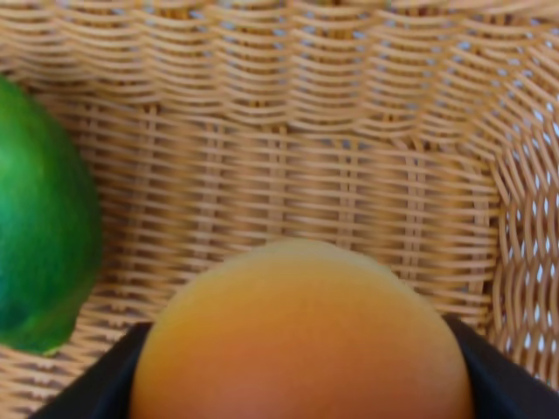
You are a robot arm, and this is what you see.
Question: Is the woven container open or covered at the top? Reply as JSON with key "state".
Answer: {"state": "open"}

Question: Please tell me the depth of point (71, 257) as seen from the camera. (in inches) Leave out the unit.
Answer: 6.0

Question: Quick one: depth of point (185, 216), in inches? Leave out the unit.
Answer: 7.6

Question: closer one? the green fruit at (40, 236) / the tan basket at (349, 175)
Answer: green fruit

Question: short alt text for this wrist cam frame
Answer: Produce-like items in a wicker basket

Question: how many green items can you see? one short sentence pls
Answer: There is one green item in view.

